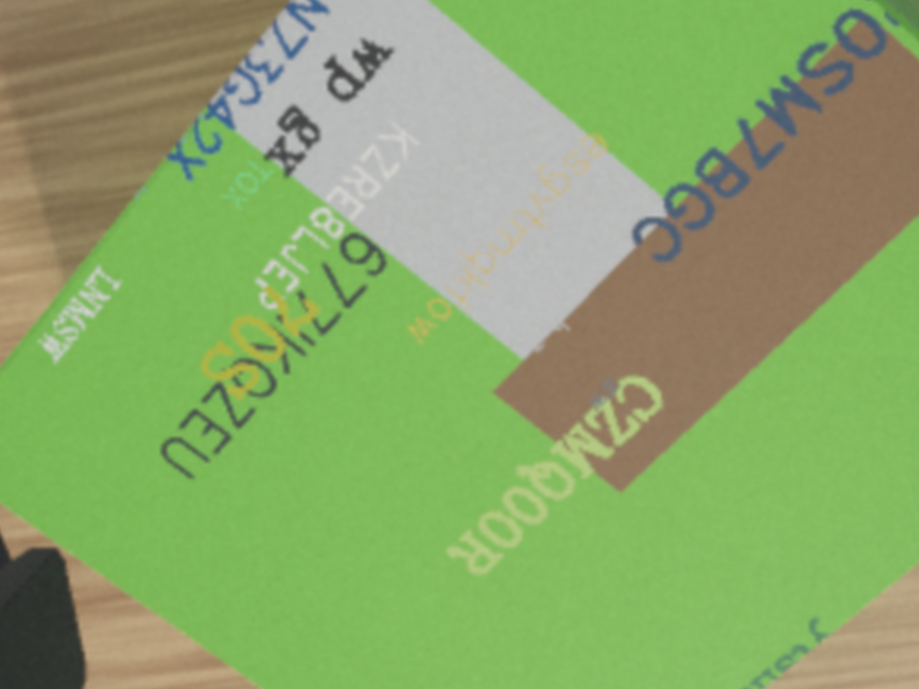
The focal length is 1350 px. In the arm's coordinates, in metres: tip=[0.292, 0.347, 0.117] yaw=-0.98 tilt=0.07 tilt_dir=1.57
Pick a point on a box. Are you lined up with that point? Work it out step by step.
Box: at (571, 306)
Going straight down, the gripper lands at: (637, 276)
Error right in the picture ≈ -0.009 m
Error up in the picture ≈ -0.004 m
Picture right, in the arm's axes = (cos(yaw), sin(yaw)) = (cos(-0.98), sin(-0.98)) = (0.557, -0.830)
Picture up, in the arm's axes = (-sin(yaw), cos(yaw)) = (0.830, 0.557)
Move = error right × picture right + error up × picture up = -0.009 × (0.557, -0.830) + (-0.004) × (0.830, 0.557) = (-0.008, 0.005) m
New position = tip + move = (0.292, 0.347) + (-0.008, 0.005) = (0.284, 0.352) m
Length of the move = √((-0.008)² + 0.005²) = 0.009 m
Lined up (within 0.02 m)? 0.009 < 0.02, so yes
